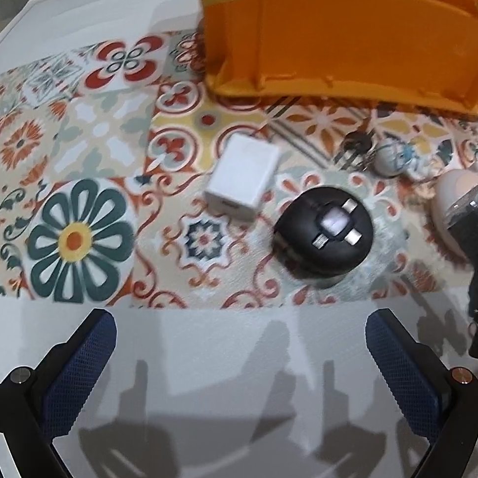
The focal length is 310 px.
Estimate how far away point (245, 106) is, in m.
0.237
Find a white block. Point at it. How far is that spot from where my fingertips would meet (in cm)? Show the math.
Where the fingertips would meet: at (240, 305), depth: about 13.1 cm
White block: at (243, 177), depth: about 18.4 cm
Ahead = object depth - fingertip depth = 18.4 - 13.1 = 5.3 cm
Right of the fingertips: about 0.2 cm
Down from the fingertips: about -6.4 cm
Total distance = sqrt(ahead^2 + right^2 + down^2) = sqrt(5.3^2 + 0.2^2 + (-6.4)^2) = 8.3 cm
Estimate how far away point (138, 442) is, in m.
0.142
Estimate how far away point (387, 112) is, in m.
0.239
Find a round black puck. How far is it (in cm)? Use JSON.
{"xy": [322, 231], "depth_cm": 16.6}
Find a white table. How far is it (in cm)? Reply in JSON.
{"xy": [195, 384], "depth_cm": 15.8}
